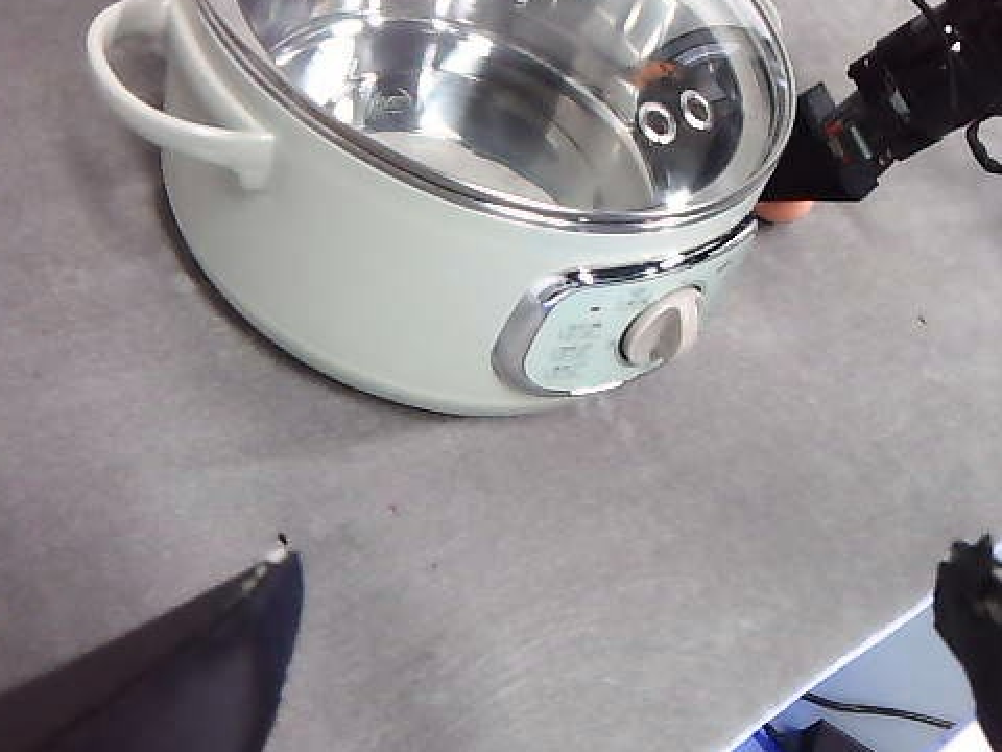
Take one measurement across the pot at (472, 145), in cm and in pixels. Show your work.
Physical span ≈ 22.9 cm
Edges: (161, 149), (779, 149)
Span in pixels = 779 - 161 = 618 px
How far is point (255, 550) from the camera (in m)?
0.359
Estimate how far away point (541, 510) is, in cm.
41.1
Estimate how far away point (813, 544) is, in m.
0.453
